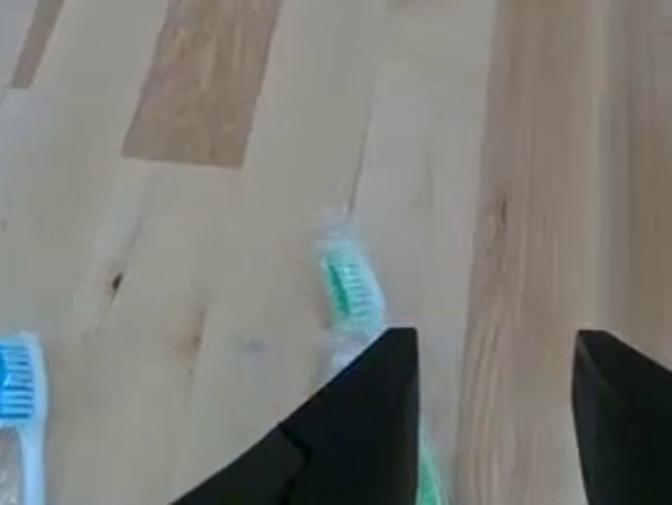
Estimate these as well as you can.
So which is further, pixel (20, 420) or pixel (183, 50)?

pixel (183, 50)

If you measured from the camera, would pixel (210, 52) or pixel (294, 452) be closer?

pixel (294, 452)

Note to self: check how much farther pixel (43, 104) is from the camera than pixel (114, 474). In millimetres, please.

61

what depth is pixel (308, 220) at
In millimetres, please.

288

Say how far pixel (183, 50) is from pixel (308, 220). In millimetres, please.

93

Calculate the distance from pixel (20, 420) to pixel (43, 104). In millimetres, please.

125

